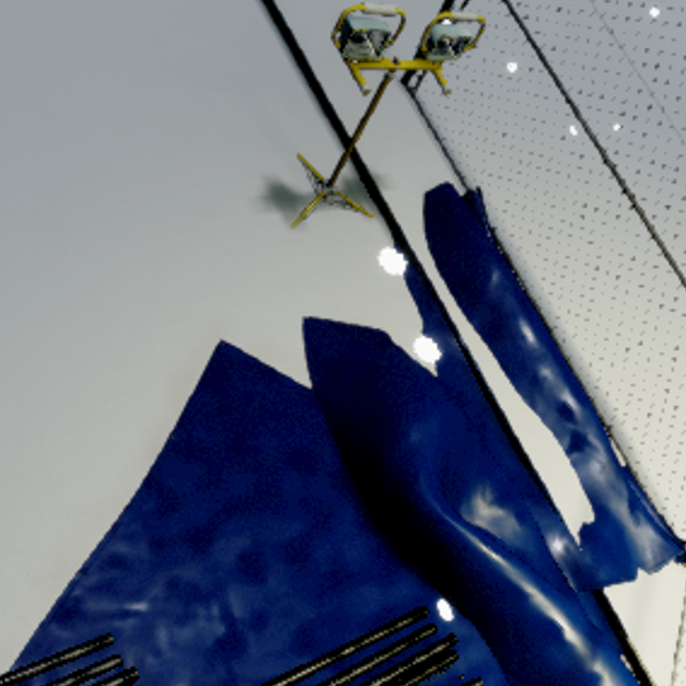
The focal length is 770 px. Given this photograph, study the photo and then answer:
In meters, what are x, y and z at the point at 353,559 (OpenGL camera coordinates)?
(0.09, -1.47, -5.10)

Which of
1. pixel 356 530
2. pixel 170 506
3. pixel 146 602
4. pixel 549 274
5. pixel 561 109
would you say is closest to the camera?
pixel 146 602

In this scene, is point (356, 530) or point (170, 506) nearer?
point (170, 506)

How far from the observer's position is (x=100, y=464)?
4.87m

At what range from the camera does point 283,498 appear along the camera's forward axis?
5146mm

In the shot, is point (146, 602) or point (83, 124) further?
point (83, 124)

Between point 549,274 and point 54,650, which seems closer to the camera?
point 54,650

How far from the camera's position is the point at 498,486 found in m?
5.70

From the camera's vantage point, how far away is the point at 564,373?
20.9ft

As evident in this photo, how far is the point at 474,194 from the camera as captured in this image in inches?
284

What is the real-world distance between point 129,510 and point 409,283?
122 inches

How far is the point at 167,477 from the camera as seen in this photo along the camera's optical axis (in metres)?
4.93

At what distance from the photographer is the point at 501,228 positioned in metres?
7.37

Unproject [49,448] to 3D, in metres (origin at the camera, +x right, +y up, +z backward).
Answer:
(-1.71, -0.66, -4.82)

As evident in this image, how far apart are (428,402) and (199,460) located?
1600 millimetres

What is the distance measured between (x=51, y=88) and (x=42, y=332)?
2.13 m

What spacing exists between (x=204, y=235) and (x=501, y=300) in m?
2.44

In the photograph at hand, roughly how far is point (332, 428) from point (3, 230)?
2501 millimetres

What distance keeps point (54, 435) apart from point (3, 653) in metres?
1.28

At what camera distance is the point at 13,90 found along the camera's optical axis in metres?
6.17

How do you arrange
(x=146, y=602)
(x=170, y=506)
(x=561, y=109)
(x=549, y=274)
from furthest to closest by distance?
(x=561, y=109)
(x=549, y=274)
(x=170, y=506)
(x=146, y=602)

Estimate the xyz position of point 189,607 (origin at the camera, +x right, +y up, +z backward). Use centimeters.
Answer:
(-89, -158, -457)

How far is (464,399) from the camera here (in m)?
6.24
